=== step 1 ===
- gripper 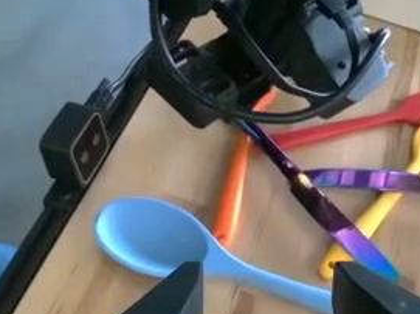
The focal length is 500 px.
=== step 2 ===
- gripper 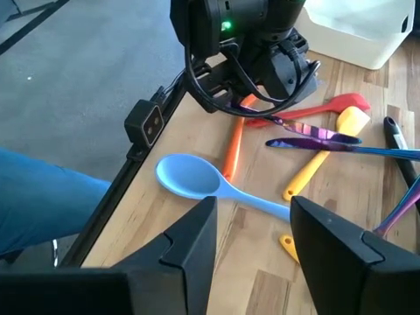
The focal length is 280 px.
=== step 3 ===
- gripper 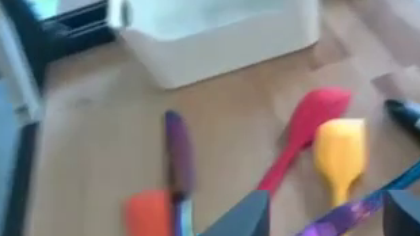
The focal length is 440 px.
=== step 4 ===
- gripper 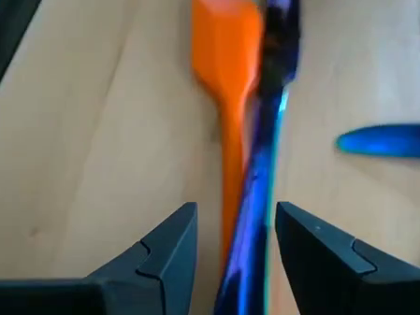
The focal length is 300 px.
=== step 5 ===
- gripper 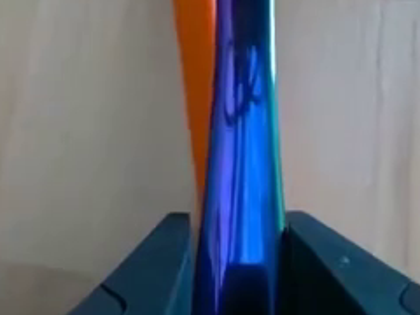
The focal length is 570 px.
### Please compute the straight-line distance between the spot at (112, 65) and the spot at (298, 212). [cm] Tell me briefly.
Just about 5.4 centimeters.

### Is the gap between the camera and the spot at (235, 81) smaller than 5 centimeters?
No.

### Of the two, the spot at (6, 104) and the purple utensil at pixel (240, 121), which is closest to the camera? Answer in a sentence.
The purple utensil at pixel (240, 121) is closest.

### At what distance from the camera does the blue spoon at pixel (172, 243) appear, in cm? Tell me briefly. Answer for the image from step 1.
Maybe 35.4 centimeters.

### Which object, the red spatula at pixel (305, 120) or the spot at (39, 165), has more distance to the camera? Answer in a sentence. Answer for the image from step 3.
The spot at (39, 165) is further.

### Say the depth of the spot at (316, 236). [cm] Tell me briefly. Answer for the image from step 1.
Roughly 37.6 centimeters.

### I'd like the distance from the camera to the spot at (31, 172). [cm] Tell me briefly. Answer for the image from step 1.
Somewhere near 137.2 centimeters.

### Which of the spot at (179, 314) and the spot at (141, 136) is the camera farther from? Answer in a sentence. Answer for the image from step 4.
The spot at (141, 136), it's more distant.

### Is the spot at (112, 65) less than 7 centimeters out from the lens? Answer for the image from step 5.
No.

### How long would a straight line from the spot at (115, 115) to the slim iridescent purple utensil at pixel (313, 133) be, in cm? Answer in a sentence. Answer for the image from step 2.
They're about 125.0 centimeters apart.

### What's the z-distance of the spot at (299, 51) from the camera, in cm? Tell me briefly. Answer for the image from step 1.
Roughly 32.6 centimeters.

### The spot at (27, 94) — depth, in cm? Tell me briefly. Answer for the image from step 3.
49.5 centimeters or so.

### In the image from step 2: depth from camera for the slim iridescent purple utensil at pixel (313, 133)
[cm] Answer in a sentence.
That's 40.7 centimeters.

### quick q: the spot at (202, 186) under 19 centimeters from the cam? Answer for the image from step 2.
No.

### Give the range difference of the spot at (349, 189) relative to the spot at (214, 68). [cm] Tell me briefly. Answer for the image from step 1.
Roughly 8.3 centimeters farther from the camera.

